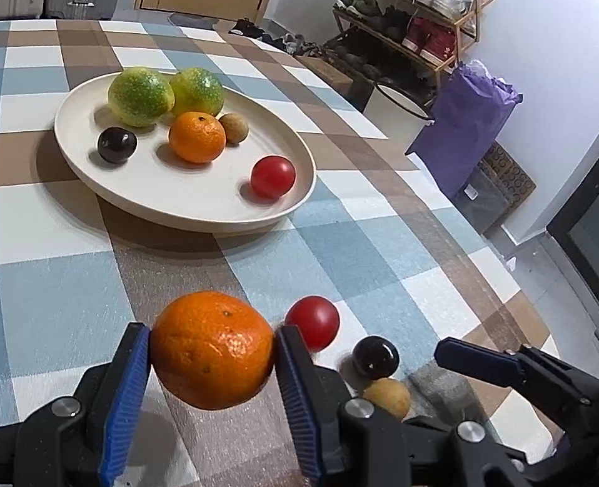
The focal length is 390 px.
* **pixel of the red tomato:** (272, 176)
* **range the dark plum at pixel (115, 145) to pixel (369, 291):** 223 millimeters.
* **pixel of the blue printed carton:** Not in the image.
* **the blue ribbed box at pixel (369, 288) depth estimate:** Not in the image.
